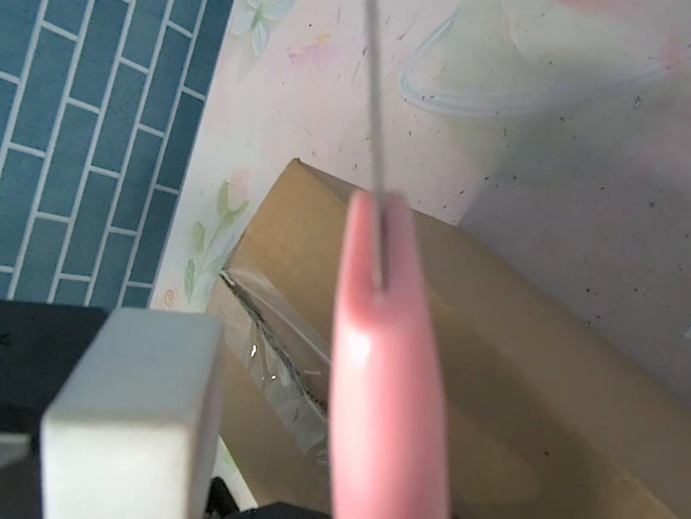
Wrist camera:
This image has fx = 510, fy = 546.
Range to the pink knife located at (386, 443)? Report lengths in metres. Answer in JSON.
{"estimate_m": 0.060}
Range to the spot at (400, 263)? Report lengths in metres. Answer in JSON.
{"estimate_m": 0.062}
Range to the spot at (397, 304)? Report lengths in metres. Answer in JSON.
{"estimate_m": 0.060}
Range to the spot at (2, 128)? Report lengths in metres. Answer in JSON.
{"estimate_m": 0.576}
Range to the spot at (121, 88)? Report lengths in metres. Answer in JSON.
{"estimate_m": 0.645}
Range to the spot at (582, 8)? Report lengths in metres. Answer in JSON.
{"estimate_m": 0.347}
